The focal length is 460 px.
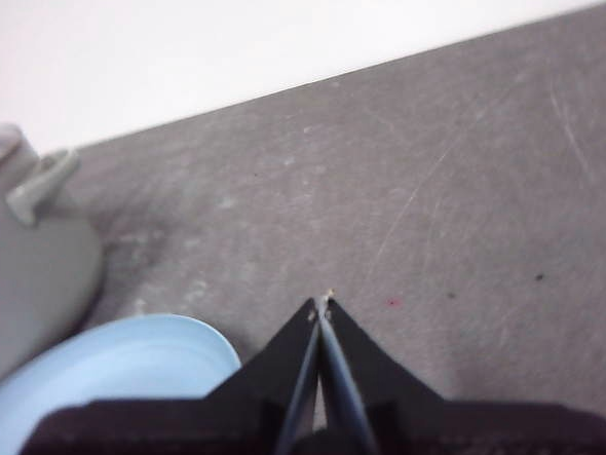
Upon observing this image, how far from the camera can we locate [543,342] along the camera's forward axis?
23.9 centimetres

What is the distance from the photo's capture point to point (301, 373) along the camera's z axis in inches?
3.62

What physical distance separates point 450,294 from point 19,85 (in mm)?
782

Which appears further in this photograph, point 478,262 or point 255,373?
point 478,262

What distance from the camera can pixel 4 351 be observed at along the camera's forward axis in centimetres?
31.1

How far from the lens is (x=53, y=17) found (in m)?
0.703

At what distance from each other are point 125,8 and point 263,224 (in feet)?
1.544

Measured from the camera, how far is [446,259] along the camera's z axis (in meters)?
0.311

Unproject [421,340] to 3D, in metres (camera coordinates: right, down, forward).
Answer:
(0.068, 0.065, 0.264)

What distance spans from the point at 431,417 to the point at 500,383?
200 mm

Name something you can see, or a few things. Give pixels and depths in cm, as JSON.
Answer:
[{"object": "plate", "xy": [97, 382], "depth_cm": 31.6}]

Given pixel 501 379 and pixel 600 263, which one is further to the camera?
pixel 600 263

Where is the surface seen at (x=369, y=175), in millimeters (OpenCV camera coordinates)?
(63, -50, 437)

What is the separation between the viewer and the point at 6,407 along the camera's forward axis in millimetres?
305

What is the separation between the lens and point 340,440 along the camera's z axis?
0.073m

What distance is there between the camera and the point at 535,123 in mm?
419

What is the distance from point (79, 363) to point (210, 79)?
1.752ft

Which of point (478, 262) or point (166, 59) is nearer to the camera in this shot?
point (478, 262)
